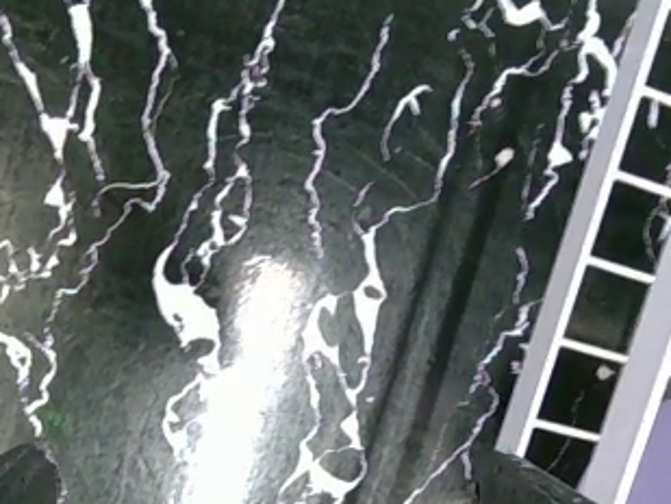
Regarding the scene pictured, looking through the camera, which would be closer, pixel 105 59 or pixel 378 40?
pixel 105 59

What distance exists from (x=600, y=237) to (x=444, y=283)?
0.204 feet

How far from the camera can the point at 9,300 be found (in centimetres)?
26.3

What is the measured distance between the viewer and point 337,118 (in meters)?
0.287

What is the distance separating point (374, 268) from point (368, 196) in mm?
24

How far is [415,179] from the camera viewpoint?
0.296 m

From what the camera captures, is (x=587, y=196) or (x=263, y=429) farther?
(x=263, y=429)

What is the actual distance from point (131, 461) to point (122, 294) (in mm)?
57

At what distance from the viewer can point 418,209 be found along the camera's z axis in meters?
0.297

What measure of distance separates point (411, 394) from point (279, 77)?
11.8cm

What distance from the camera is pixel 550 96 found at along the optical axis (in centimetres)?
30.7

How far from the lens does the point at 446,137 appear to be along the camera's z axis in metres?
0.298

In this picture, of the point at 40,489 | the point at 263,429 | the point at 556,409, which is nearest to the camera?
the point at 40,489

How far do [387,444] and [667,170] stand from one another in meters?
0.143

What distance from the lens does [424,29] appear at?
293 mm

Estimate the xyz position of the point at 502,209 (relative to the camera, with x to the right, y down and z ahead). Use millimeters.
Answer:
(58, -14, 305)

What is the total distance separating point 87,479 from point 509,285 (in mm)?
162

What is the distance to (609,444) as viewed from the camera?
0.206 m

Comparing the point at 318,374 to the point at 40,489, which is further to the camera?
the point at 318,374

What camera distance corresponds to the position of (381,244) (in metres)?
0.294

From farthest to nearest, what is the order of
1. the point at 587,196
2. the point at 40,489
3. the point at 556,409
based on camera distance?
the point at 556,409
the point at 587,196
the point at 40,489

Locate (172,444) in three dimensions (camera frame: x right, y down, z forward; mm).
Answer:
(-55, 65, 280)

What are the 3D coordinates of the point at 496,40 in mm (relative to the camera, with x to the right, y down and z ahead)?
(54, -70, 300)
